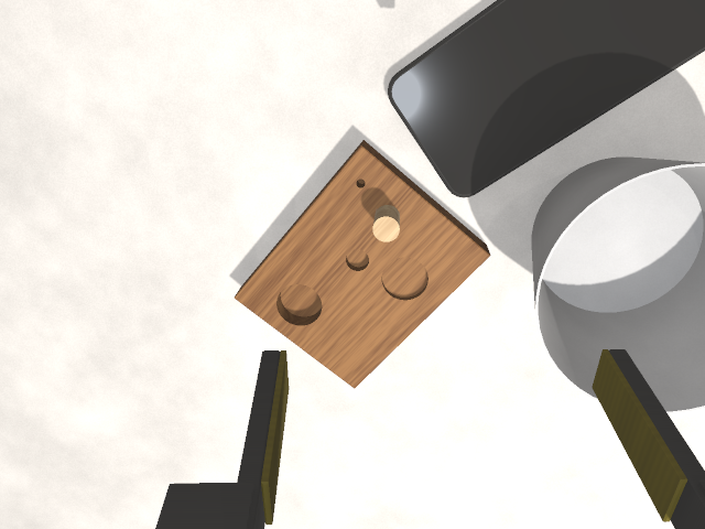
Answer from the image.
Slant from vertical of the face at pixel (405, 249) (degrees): 90
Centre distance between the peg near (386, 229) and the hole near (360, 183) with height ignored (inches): 0.8
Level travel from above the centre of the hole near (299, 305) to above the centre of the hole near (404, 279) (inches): 2.3
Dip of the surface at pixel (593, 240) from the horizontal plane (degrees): 0
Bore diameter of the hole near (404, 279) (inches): 0.9
